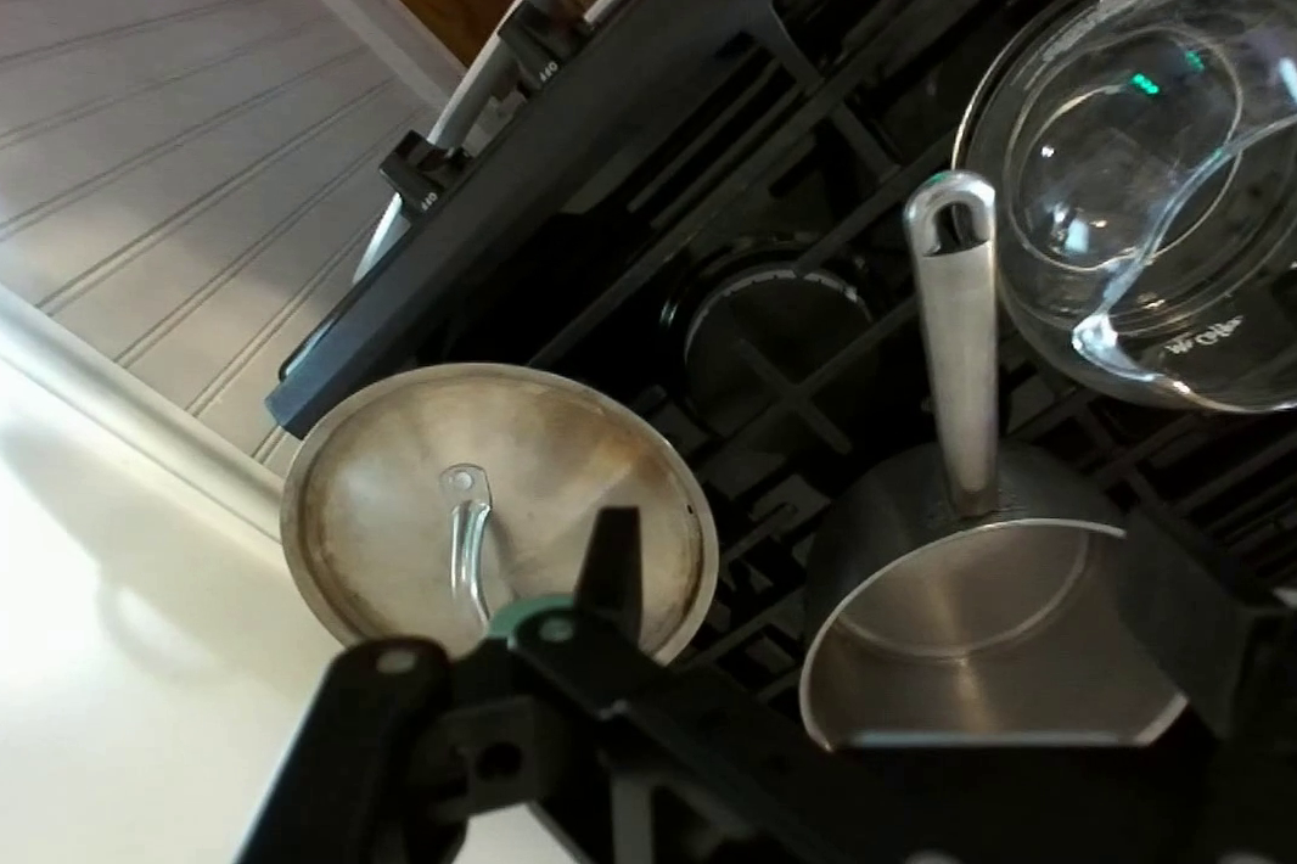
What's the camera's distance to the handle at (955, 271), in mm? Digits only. 299
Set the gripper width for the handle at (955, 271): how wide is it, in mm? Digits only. 25
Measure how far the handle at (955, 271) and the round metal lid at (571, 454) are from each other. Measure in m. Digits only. 0.173
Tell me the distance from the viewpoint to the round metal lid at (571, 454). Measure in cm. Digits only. 37.6
